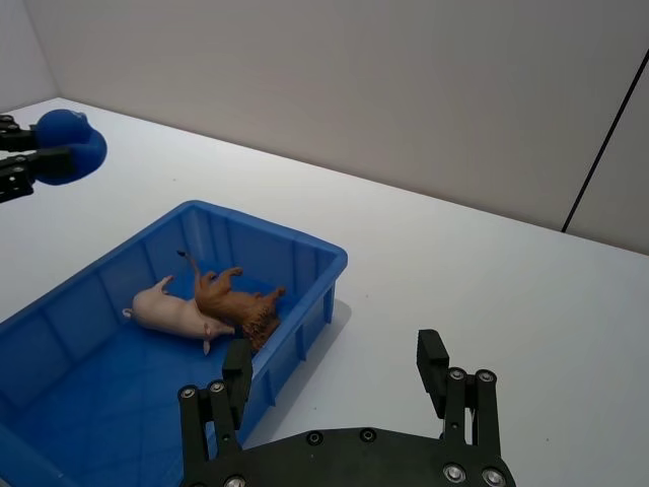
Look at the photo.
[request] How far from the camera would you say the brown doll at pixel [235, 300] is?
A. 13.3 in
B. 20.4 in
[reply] A. 13.3 in
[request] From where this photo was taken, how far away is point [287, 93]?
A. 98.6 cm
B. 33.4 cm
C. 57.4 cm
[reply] C. 57.4 cm
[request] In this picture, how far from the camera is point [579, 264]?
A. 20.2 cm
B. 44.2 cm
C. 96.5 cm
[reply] B. 44.2 cm
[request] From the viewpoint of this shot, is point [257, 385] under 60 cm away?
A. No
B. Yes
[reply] B. Yes
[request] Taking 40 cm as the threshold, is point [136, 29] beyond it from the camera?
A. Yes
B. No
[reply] A. Yes
